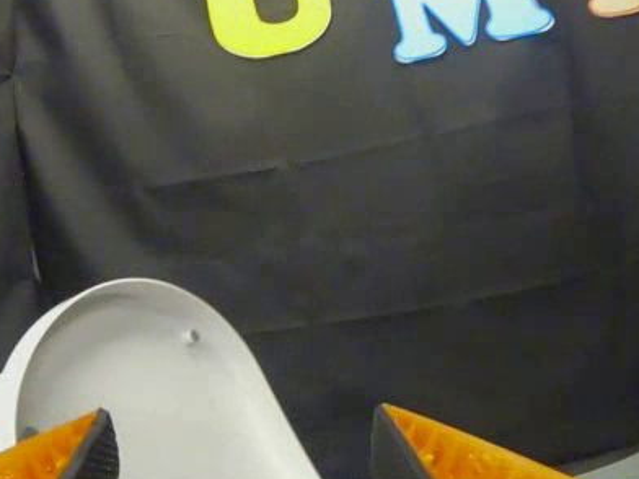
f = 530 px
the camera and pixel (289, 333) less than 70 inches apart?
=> yes
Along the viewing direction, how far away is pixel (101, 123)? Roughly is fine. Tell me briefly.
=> 43 inches, roughly.
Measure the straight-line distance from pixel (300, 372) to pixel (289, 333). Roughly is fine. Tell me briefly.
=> I'd say 4 inches.
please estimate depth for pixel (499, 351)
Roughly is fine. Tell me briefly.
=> It's roughly 42 inches from the lens.
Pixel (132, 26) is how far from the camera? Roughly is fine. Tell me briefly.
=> 44 inches, roughly.
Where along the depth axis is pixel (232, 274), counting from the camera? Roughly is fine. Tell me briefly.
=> 44 inches or so.
